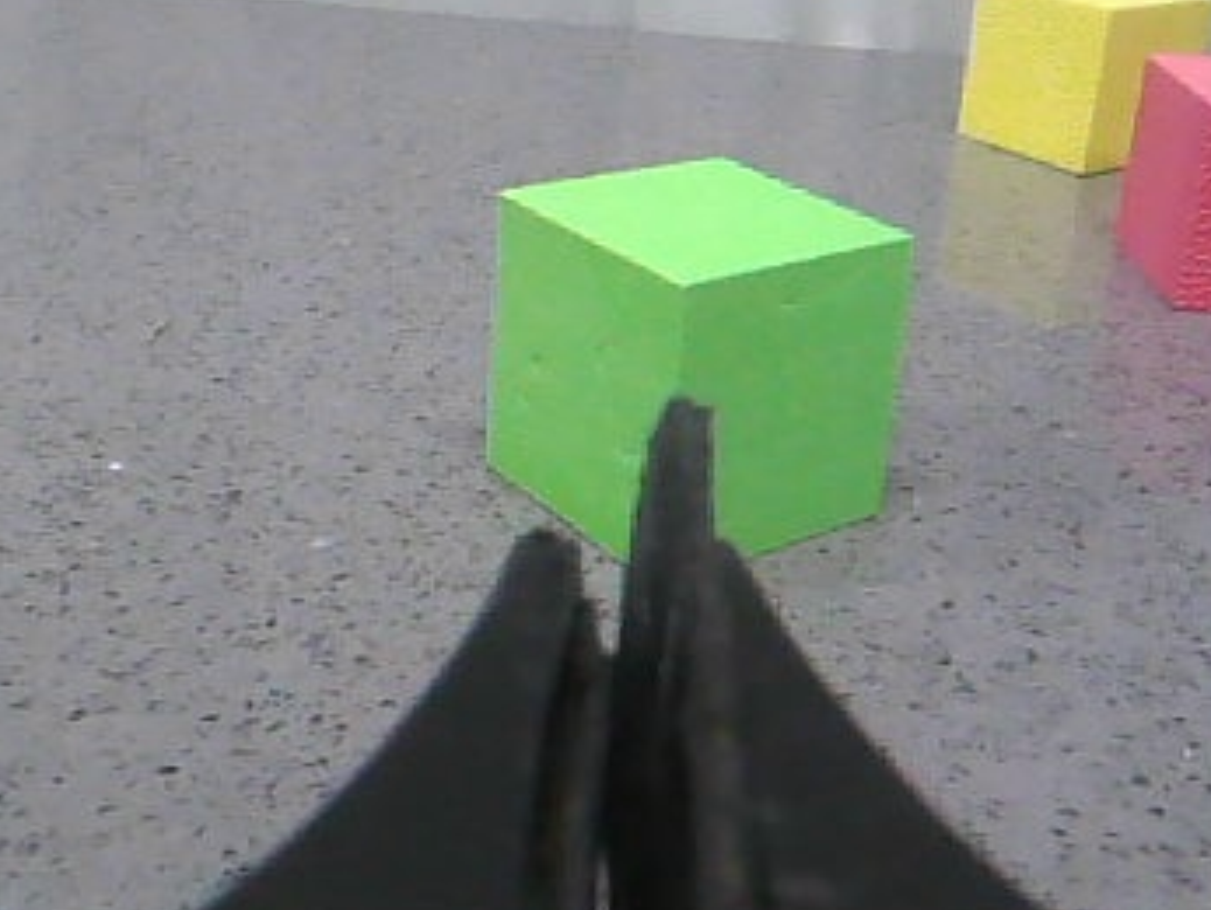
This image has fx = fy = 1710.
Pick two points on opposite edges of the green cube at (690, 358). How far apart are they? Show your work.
Physical size ~ 8.3 cm
Edges: (491, 358), (904, 358)
Apparent size = 904 - 491 = 413 px
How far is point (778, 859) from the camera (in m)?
0.077
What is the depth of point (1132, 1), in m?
0.604
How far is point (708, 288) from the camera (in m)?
0.305
